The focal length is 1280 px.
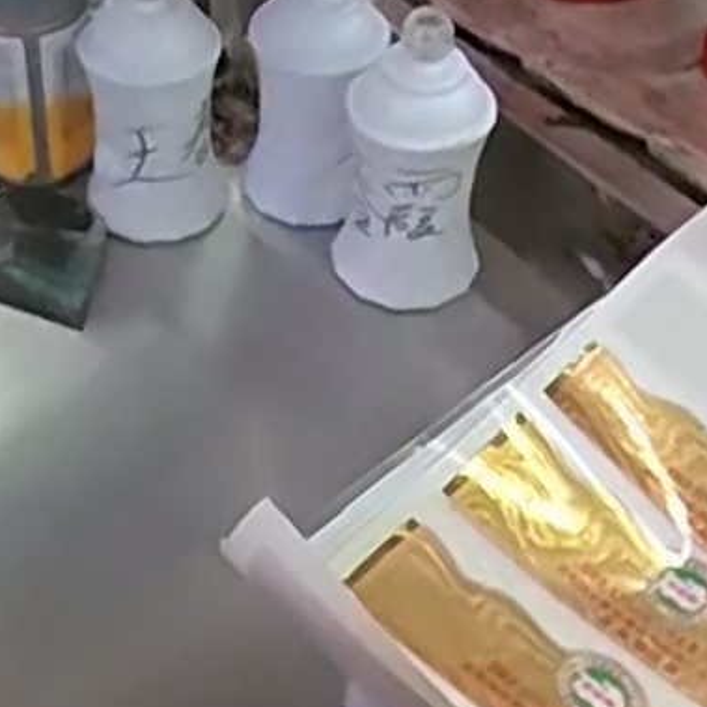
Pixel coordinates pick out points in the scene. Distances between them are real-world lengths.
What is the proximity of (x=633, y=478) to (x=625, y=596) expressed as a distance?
4.0 centimetres

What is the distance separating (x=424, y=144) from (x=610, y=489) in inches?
5.85

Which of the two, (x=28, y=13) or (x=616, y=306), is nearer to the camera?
(x=616, y=306)

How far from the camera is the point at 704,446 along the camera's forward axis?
41.6cm

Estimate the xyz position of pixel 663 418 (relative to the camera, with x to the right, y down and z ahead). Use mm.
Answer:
(99, 20, 419)

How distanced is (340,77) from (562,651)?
24.9cm

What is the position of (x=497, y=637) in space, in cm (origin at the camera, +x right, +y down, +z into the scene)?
(3.8, 7.6, 35.6)

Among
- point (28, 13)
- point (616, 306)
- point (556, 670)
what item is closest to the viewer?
point (556, 670)

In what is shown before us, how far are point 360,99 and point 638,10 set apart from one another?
24.3 centimetres

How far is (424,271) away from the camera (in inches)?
20.83

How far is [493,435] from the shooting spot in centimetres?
39.3

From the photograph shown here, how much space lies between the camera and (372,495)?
37.8 centimetres

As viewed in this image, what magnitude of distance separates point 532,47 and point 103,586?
1.029ft

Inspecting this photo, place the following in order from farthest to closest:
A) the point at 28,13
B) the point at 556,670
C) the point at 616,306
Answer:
the point at 28,13 > the point at 616,306 > the point at 556,670

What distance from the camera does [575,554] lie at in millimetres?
382

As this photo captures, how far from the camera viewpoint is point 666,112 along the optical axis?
58.0 cm

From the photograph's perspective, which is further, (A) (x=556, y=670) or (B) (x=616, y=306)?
(B) (x=616, y=306)

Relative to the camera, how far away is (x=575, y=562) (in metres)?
0.380

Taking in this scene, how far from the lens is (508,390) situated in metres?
0.397

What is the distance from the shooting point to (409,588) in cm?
36.0

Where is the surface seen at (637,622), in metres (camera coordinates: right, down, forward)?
(0.079, 0.075, 0.371)

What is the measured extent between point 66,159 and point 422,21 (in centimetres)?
18.6
